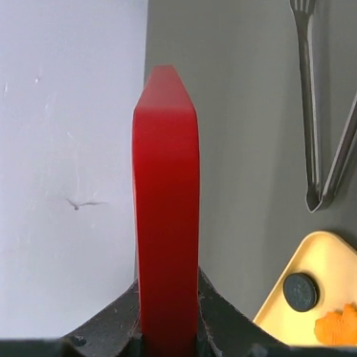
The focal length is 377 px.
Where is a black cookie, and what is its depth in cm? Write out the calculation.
Position in the image: (301, 291)
Edges: (301, 273), (301, 311)
Size in the image = 311 - 273 = 38 px
Physical size ≈ 4.6 cm
Depth = focal length · physical size / size in the image = 377 · 4.6 / 38 = 45.6 cm
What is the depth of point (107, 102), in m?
0.81
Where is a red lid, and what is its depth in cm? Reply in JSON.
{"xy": [166, 193], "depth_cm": 6.7}
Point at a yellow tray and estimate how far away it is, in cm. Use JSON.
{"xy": [327, 265], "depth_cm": 42.3}
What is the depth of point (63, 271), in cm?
84.2
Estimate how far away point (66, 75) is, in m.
0.75
